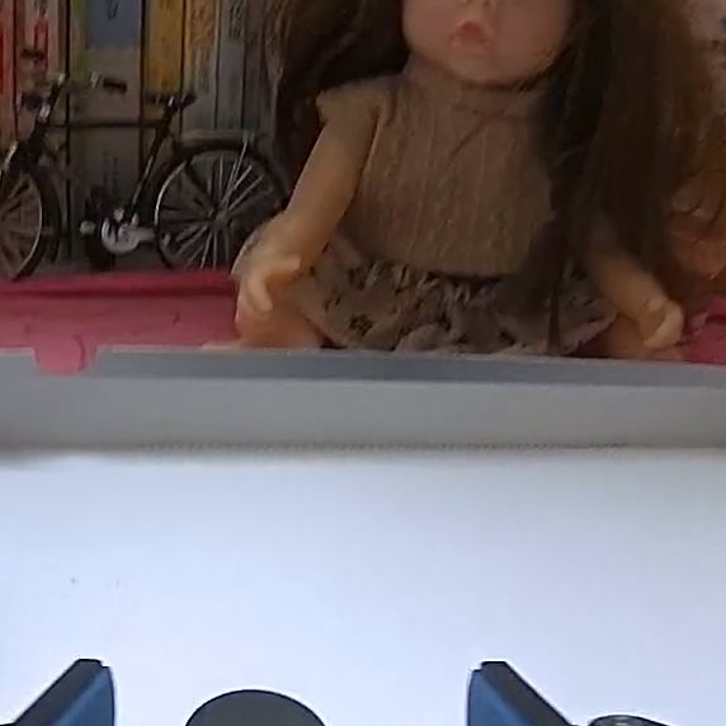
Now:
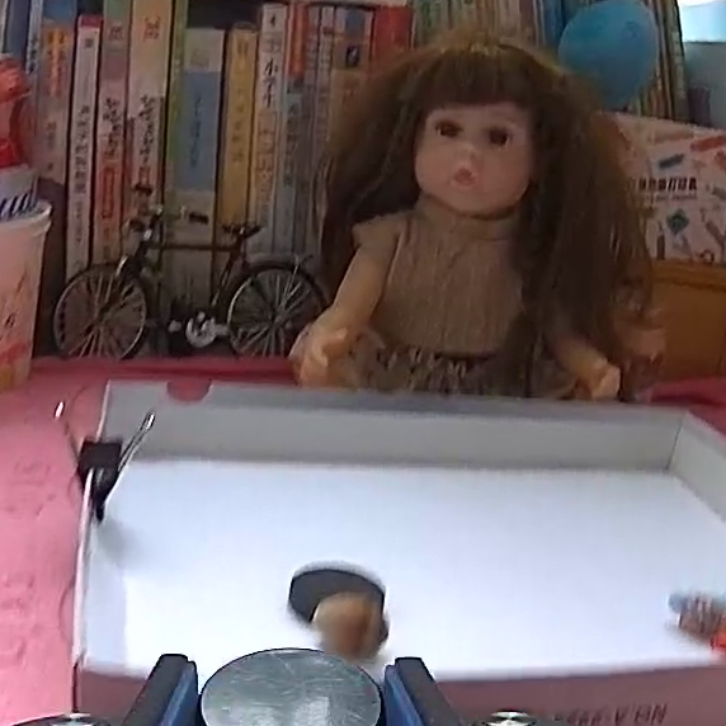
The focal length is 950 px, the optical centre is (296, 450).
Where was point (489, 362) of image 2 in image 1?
[502, 284]
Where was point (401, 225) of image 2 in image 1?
[383, 97]
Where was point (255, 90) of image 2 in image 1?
out of view
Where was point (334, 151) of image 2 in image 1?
out of view
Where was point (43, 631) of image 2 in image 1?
out of view
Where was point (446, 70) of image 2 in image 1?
out of view
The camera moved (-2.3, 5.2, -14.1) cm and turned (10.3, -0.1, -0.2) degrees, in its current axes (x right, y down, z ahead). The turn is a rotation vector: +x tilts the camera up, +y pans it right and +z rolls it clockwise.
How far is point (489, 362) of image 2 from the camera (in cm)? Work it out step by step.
In image 1: (502, 284)
Lens distortion: small
With the camera's turn undone = (502, 284) rotated by (-10.3, 0.1, 0.2) degrees = (501, 457)
Disparity in y = 457 - 362 = 95 px
Pixels from centre = 457 - 450 = 7 px
Depth = (focal length * move down - pixels from centre * move ahead) / disparity = (950 * 5.2 - 7 * (-14.1)) / 95 = (4940 - (-98.7)) / 95 = 5038.7 / 95 = 53.0 cm
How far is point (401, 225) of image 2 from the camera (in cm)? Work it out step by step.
In image 1: (383, 97)
Lens distortion: too large to triangulate
Estimated depth: about 52.4 cm
